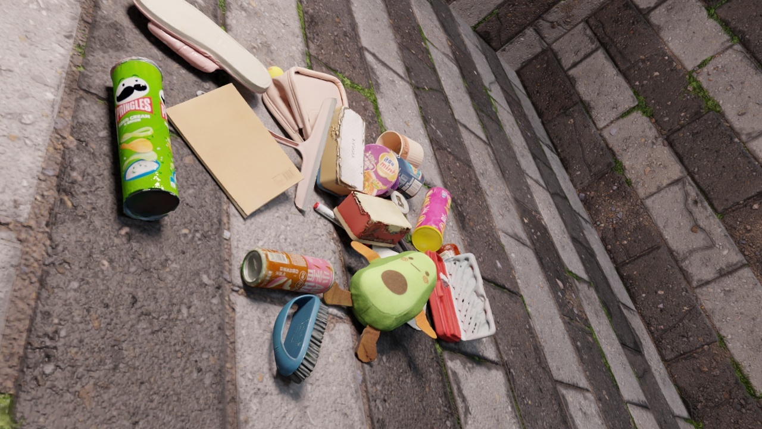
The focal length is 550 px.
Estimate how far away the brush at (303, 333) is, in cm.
78.8
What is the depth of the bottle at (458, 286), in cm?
125.9
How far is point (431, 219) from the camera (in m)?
1.286
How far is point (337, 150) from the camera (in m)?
1.062
